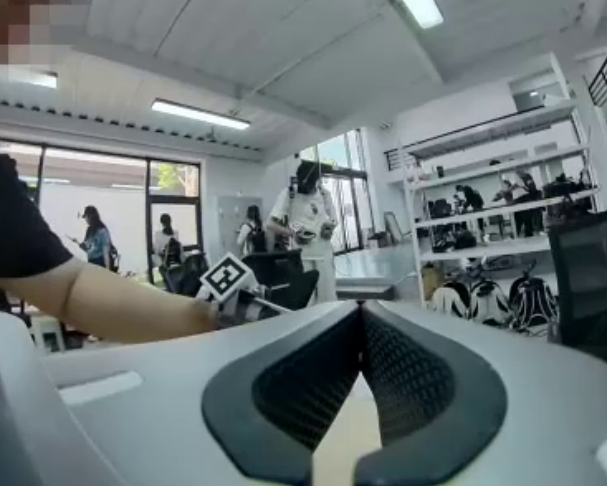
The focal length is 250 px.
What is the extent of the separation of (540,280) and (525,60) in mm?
2405

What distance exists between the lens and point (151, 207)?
12.944 ft

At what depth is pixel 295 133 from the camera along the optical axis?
4.159 m

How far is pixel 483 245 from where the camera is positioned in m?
2.247

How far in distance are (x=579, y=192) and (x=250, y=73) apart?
3.474m

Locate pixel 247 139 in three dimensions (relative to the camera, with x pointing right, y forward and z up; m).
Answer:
(-1.079, 4.313, 1.824)

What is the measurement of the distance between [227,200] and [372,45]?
3148mm

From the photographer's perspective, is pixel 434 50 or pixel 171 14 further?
pixel 434 50

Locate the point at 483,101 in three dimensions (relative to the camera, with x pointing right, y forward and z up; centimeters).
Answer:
(588.9, 591.9, 449.5)

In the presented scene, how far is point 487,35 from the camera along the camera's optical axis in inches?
59.97

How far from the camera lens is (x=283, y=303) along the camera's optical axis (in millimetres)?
1286

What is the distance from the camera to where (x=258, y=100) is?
2742 millimetres

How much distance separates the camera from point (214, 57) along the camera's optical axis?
2.008 meters

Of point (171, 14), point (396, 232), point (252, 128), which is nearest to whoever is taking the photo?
point (171, 14)

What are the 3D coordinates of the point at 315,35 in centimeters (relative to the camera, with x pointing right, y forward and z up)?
(2.2, 177.4, 185.3)

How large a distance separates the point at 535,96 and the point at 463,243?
7.846 meters

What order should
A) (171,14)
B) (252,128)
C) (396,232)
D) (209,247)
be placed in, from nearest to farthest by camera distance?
(171,14) < (252,128) < (209,247) < (396,232)

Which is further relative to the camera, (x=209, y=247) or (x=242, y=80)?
(x=209, y=247)

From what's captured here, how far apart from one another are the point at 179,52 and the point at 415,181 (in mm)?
2736

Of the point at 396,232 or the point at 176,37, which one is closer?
the point at 176,37

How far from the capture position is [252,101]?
268.6 cm

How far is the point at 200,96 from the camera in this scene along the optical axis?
2.777m

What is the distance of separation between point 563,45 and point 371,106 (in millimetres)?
2627
